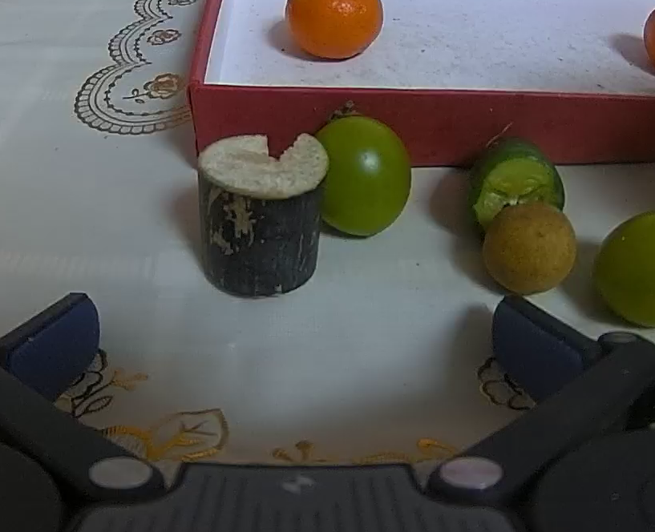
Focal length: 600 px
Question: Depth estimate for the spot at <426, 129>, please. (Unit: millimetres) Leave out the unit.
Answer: 189

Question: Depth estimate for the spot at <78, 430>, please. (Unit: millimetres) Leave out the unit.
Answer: 72

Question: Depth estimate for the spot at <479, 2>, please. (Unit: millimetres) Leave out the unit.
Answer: 309

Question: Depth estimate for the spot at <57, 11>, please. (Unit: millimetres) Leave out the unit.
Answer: 304

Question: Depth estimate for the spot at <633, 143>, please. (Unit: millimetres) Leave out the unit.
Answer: 200

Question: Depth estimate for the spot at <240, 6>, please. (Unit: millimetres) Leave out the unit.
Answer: 298

